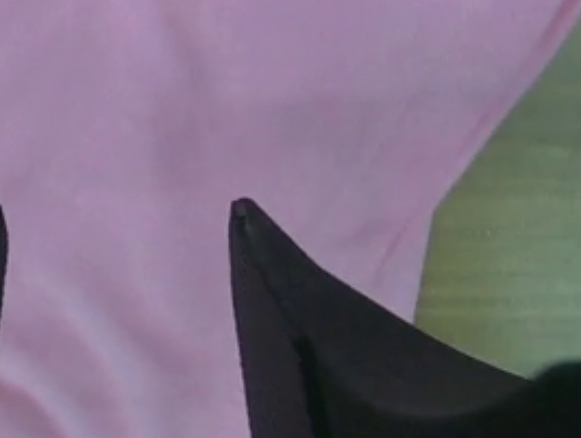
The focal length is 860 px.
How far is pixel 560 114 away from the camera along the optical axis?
8.31 inches

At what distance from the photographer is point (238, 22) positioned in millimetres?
213

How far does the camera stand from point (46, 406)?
0.252 meters

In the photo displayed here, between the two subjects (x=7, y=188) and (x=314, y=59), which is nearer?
(x=314, y=59)

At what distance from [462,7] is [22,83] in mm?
115

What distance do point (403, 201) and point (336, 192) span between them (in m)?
0.017

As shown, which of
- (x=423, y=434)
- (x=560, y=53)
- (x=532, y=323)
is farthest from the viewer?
(x=532, y=323)

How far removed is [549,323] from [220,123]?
9.4 cm

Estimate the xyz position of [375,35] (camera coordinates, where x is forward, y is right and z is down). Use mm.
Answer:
(210, 20, -45)

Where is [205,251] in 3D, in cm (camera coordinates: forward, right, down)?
(23.2, -2.3, 0.9)

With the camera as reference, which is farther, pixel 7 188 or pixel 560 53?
pixel 7 188

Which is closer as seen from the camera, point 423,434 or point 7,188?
point 423,434

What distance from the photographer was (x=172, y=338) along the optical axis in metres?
0.241

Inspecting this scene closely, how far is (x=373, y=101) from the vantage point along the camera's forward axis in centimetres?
21.5

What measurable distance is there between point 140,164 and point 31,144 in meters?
0.032

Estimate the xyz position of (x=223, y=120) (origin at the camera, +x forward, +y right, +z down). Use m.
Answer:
(0.221, -0.018, -0.025)

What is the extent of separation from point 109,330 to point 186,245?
35 mm

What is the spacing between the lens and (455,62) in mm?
210

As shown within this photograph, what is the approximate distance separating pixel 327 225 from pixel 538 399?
0.611 ft

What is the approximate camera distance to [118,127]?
22.4 cm

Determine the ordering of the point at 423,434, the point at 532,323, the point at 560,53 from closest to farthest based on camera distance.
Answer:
1. the point at 423,434
2. the point at 560,53
3. the point at 532,323

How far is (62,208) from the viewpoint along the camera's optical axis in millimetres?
233

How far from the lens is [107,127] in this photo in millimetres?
225
